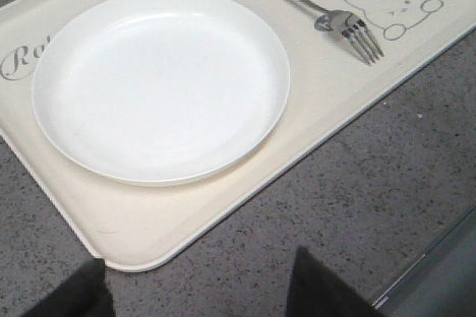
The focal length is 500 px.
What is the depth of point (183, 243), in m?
0.30
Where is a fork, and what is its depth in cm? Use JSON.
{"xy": [341, 21], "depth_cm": 39.6}
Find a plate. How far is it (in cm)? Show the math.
Pixel: (160, 85)
Edge pixels: (33, 87), (289, 87)
Span in the image = 289 − 33 = 256 px
Physical span ≈ 18.3 cm
Depth = focal length × physical span / span in the image = 500 × 18.3 / 256 = 35.7 cm
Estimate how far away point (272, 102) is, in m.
0.36
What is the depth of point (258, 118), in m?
0.35
